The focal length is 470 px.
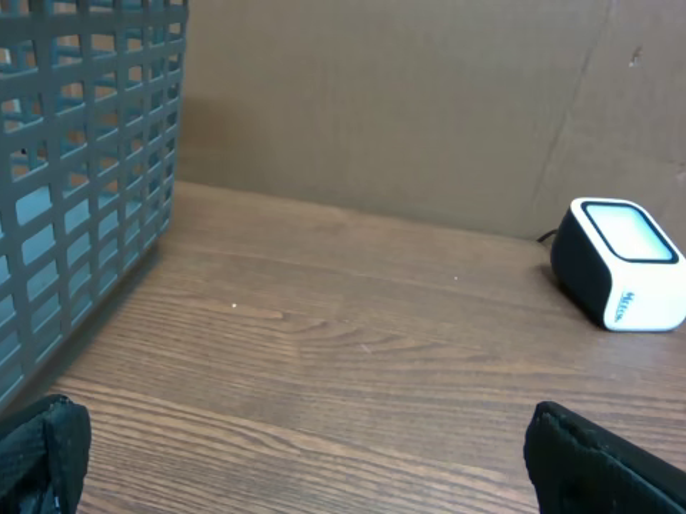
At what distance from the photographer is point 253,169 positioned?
0.64 metres

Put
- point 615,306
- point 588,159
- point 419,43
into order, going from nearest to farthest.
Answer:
1. point 615,306
2. point 419,43
3. point 588,159

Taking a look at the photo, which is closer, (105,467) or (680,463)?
(105,467)

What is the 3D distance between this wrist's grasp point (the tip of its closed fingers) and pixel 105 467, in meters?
0.22

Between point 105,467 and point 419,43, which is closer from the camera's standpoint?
point 105,467

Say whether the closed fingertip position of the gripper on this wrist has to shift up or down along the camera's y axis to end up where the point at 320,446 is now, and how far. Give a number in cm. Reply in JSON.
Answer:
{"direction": "down", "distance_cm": 8.7}

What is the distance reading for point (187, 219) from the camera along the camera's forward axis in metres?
0.54

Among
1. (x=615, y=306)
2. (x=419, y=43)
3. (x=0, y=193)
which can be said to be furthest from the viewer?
(x=419, y=43)

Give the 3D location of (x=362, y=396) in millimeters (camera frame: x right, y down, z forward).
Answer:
(13, 101, 338)

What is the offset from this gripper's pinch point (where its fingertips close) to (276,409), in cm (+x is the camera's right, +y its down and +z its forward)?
(-3.6, 7.0, 21.9)

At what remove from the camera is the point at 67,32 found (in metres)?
0.21

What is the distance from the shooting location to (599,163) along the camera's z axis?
57.4 cm

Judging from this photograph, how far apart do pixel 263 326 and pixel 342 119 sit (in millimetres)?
316

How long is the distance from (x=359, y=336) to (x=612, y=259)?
24.9 centimetres

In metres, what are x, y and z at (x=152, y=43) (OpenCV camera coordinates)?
(-0.134, -0.150, 0.314)

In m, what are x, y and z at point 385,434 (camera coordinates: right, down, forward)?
(0.027, 0.118, 0.311)

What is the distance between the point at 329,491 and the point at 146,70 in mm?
299

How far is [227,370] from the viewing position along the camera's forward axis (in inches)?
13.31

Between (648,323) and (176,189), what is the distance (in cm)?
55.6

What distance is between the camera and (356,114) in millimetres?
586

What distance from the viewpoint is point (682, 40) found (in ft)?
1.66

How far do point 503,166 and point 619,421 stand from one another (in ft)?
1.08

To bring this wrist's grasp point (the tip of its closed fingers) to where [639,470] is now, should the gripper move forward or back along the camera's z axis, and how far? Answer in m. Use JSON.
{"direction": "back", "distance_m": 0.025}

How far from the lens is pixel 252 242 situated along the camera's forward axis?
51.3cm

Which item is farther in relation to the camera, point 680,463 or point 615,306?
point 615,306

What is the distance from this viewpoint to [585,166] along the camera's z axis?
1.896 ft

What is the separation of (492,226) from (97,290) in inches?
19.26
